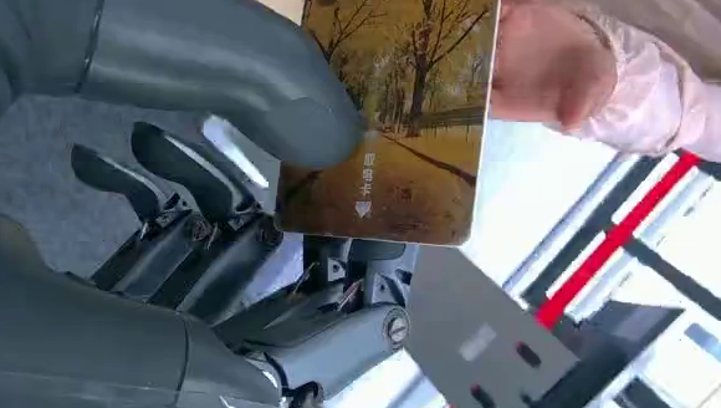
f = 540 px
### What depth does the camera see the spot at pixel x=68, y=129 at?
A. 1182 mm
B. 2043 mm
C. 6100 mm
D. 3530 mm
A

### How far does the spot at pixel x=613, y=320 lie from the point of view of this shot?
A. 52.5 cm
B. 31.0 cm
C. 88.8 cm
C

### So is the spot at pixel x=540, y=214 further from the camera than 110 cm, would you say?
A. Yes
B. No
A

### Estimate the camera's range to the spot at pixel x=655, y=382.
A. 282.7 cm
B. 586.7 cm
A

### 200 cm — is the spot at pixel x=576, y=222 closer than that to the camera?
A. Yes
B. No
B

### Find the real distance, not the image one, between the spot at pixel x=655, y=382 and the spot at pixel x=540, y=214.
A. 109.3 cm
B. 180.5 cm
A

